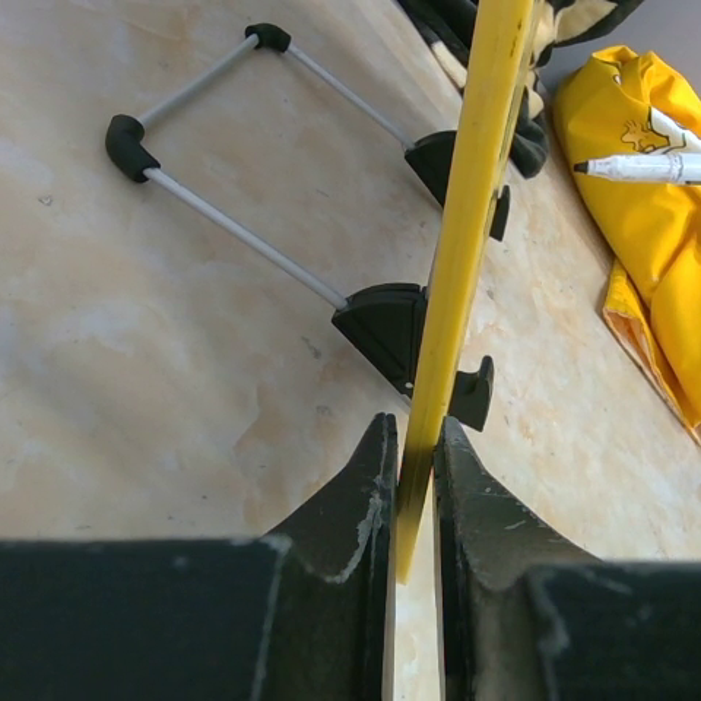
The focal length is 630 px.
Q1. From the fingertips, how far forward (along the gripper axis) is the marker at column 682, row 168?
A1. 0.089 m

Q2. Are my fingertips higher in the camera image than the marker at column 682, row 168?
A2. no

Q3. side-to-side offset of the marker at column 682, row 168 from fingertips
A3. right 0.083 m

